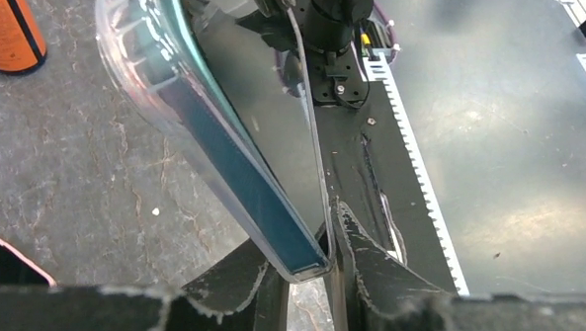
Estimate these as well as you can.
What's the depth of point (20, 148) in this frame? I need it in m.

0.426

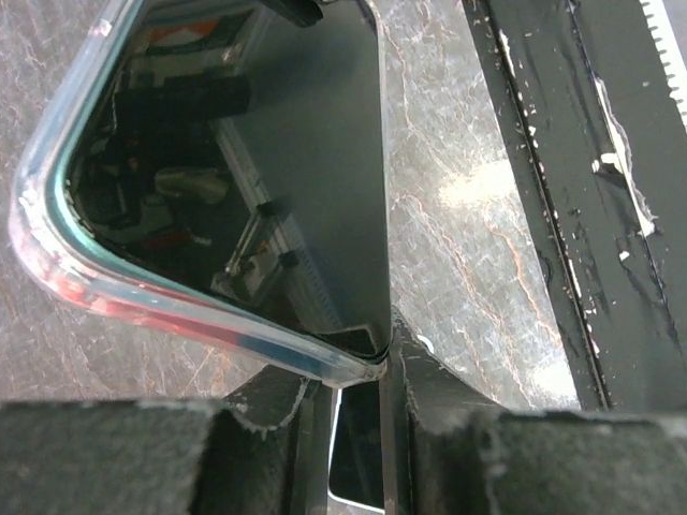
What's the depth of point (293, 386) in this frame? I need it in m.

0.085

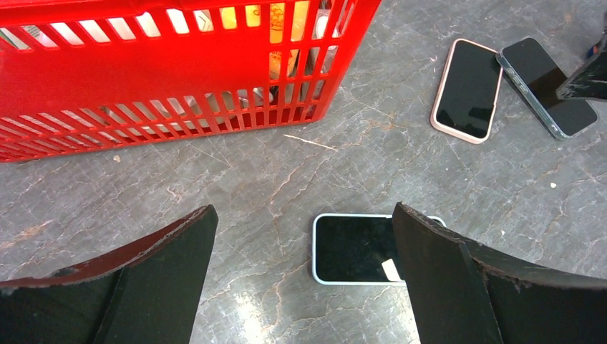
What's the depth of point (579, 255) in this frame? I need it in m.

0.359

